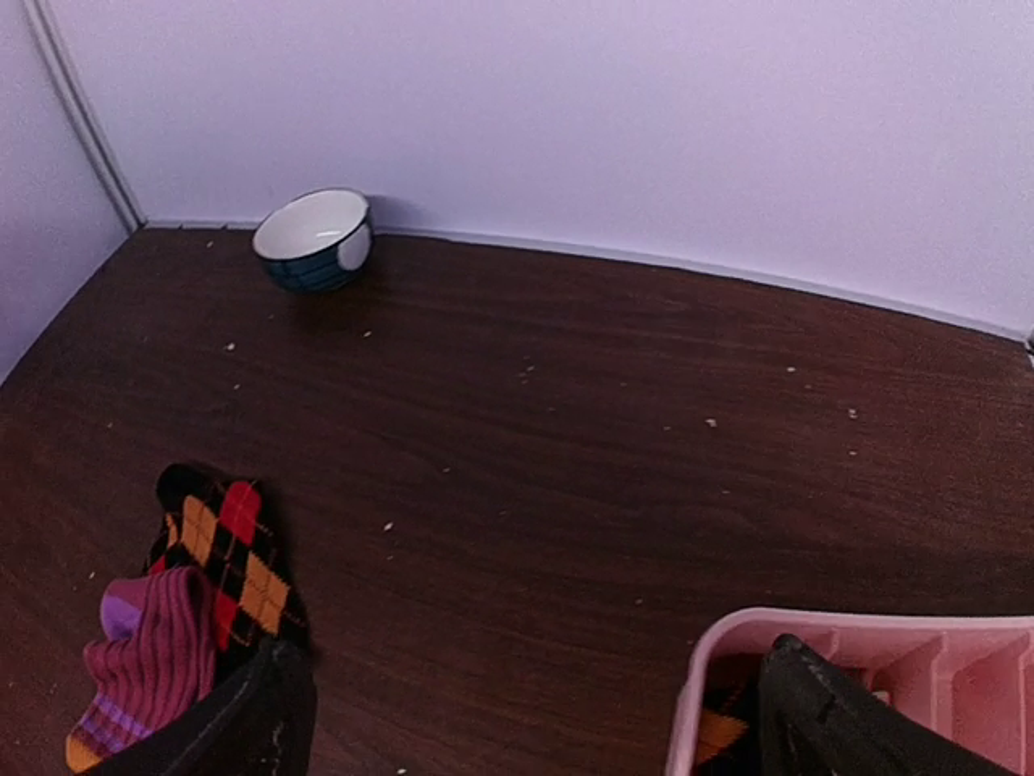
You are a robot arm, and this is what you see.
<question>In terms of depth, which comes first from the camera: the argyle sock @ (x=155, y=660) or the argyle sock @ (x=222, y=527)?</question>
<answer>The argyle sock @ (x=155, y=660), it seems.</answer>
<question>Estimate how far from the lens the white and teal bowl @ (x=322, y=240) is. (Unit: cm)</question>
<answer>Its depth is about 49 cm.</answer>
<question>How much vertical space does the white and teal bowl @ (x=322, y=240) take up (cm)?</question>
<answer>It stands 6 cm high.</answer>
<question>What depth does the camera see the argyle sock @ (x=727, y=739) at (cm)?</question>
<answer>The depth is 21 cm.</answer>
